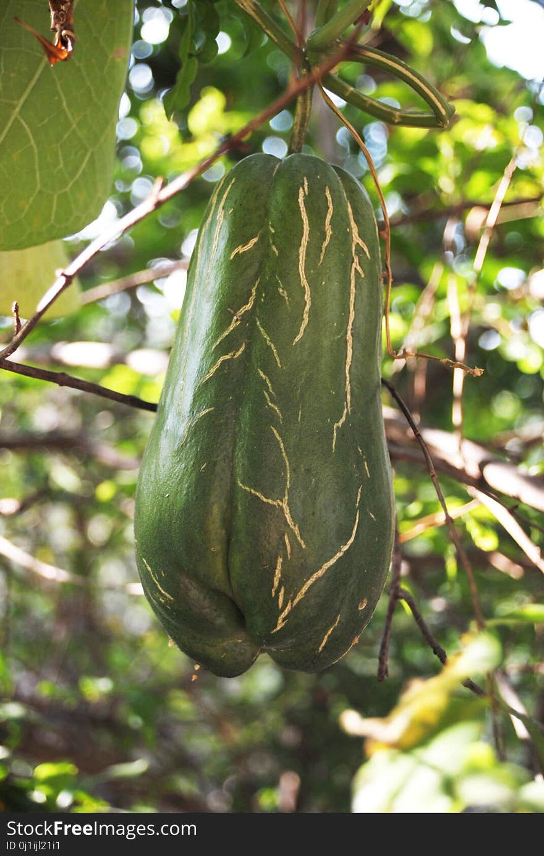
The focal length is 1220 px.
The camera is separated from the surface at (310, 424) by 451 millimeters.
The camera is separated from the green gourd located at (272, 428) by 449 millimeters.
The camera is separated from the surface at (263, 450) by 447 millimeters.
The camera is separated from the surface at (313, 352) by 459 millimeters.
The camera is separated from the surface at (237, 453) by 452 millimeters.
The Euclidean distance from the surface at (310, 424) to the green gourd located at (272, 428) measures 14 millimeters.
